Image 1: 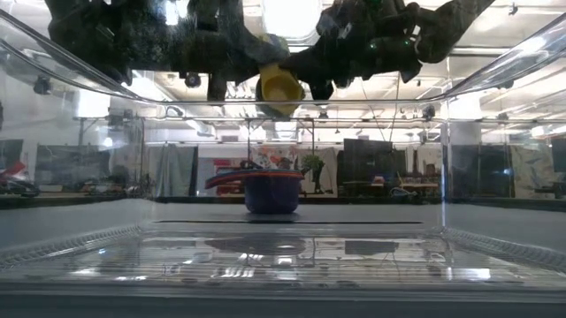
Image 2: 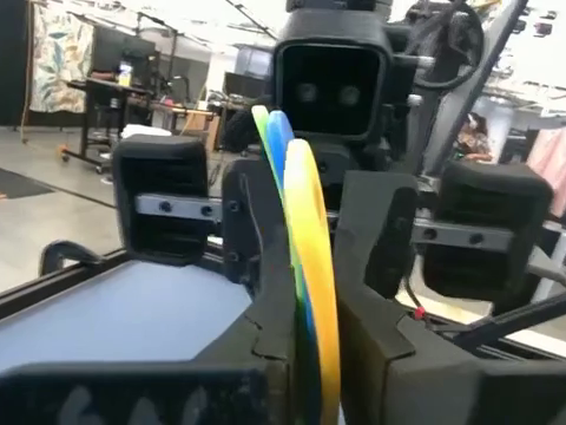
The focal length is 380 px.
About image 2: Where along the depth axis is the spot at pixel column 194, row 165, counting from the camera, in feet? 0.6
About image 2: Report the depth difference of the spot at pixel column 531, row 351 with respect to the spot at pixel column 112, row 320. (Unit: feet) 0.5
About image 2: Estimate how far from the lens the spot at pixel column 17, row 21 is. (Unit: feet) 16.7
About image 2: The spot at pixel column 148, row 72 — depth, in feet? 15.6
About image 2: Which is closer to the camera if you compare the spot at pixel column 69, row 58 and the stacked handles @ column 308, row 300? stacked handles @ column 308, row 300
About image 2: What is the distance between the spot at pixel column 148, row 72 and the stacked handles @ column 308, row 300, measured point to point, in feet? 17.3
